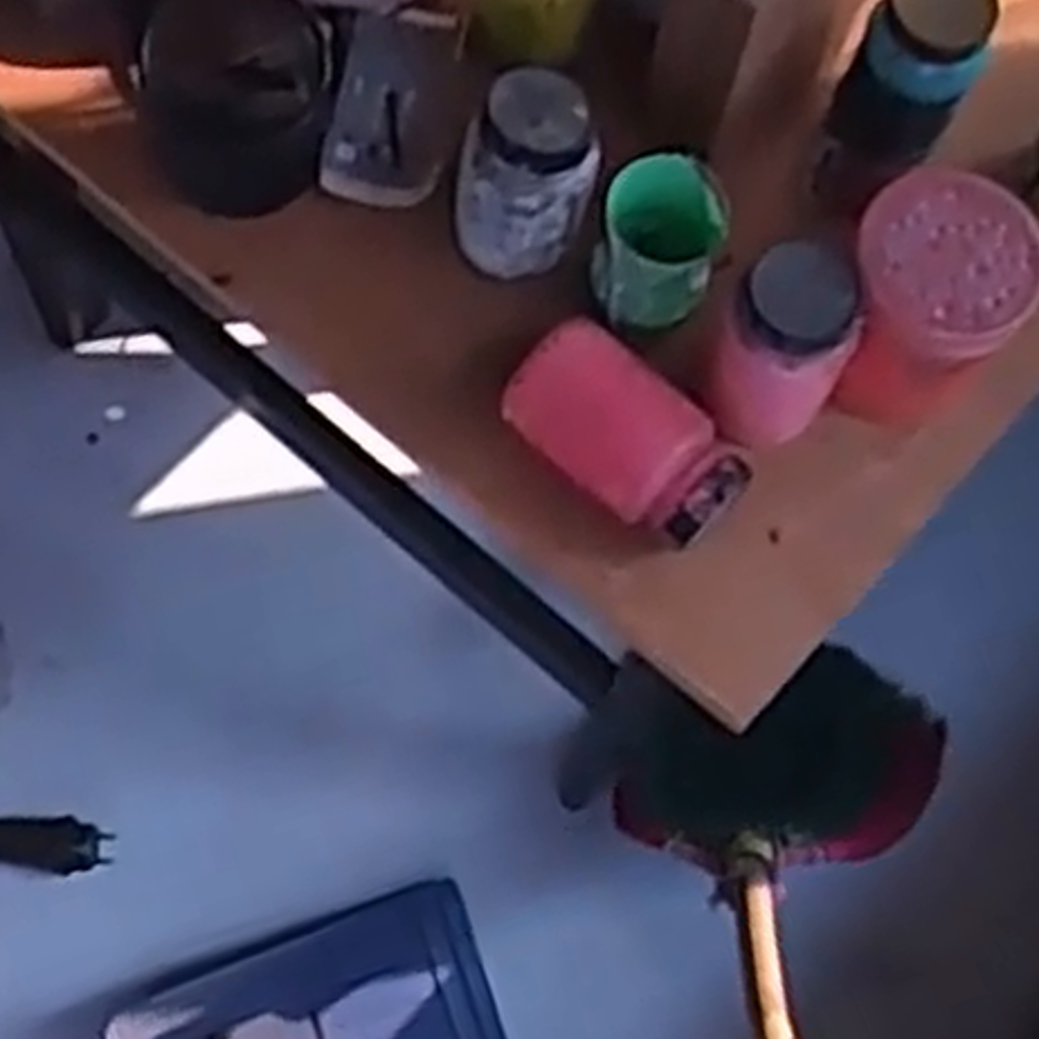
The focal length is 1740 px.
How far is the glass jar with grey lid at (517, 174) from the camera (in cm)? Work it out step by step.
Edges: (555, 71), (496, 280)
Actual size ~ 10.8 cm
Apparent size = sqrt((555 - 496)**2 + (280 - 71)**2) = 217 px
Depth = focal length * actual size / apparent size = 1740 * 10.8 / 217 = 86.6 cm
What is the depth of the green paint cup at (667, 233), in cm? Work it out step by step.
Edges: (658, 153), (658, 335)
Actual size ~ 9.1 cm
Apparent size = 335 - 153 = 182 px
Depth = focal length * actual size / apparent size = 1740 * 9.1 / 182 = 87.0 cm
